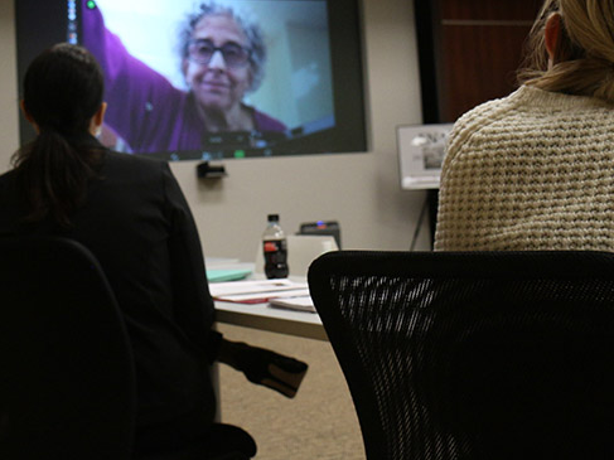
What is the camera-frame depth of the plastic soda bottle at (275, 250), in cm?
339.6
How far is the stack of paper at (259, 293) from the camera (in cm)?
298.6
